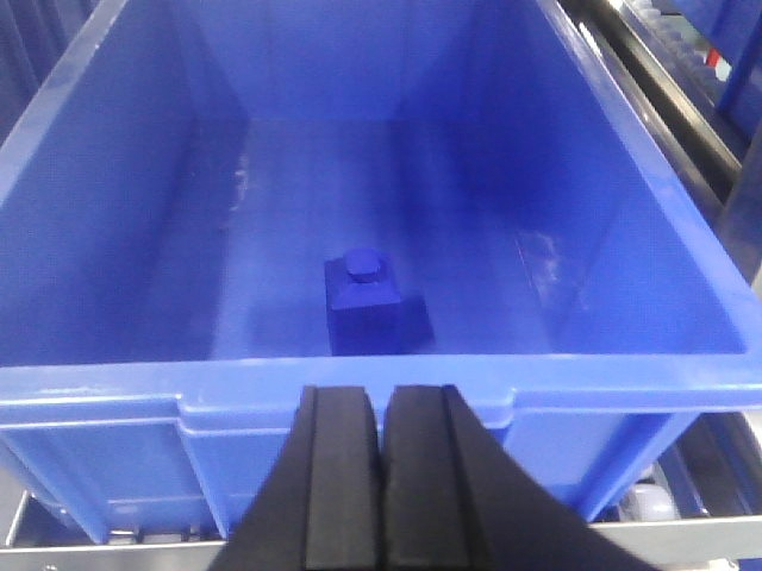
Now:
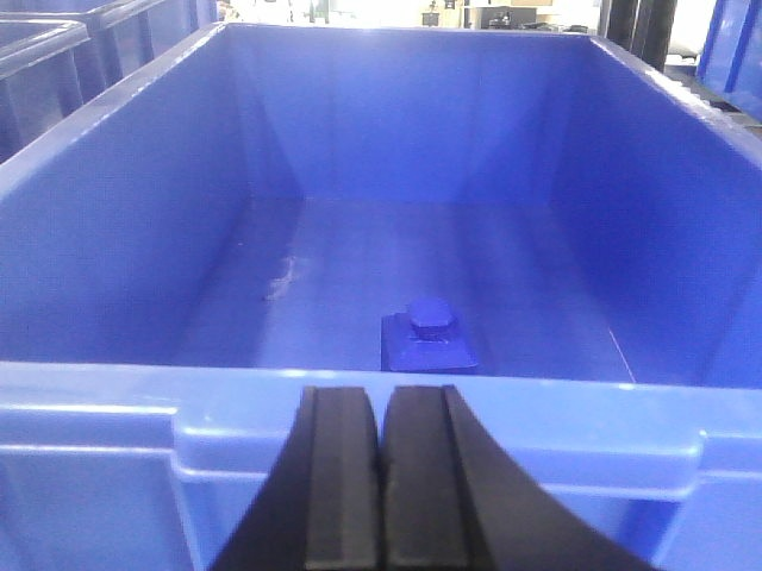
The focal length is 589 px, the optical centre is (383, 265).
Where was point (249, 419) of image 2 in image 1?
[229, 402]
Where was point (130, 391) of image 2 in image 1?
[146, 386]
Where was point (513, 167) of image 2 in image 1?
[444, 86]
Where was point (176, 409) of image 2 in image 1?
[180, 395]
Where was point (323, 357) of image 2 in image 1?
[277, 285]
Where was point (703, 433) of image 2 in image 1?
[515, 390]
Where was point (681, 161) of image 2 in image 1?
[573, 115]
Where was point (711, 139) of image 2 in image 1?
[593, 104]
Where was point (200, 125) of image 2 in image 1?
[143, 70]
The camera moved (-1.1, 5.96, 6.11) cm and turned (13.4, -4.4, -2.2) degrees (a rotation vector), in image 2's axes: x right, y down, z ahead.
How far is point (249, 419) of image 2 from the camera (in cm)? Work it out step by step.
Match in image 1: (229, 402)
Lens distortion: small
With the camera's turn undone = (229, 402) rotated by (-13.4, 4.4, 2.2) degrees = (257, 549)
Parallax in y = 549 − 419 = 130 px
Pixels from centre = 549 − 265 = 284 px
Depth = (focal length × move down − pixels from centre × move ahead) / parallax = (589 × 5.96 − 284 × 6.11) / 130 = (3510.44 − 1735.24) / 130 = 1775.2 / 130 = 13.7 cm
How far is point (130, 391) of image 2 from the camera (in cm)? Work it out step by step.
Match in image 1: (146, 386)
Lens distortion: small
With the camera's turn undone = (146, 386) rotated by (-13.4, 4.4, 2.2) degrees = (174, 525)
Parallax in y = 525 − 391 = 134 px
Pixels from centre = 525 − 265 = 260 px
Depth = (focal length × move down − pixels from centre × move ahead) / parallax = (589 × 5.96 − 260 × 6.11) / 134 = (3510.44 − 1588.6) / 134 = 1921.84 / 134 = 14.3 cm
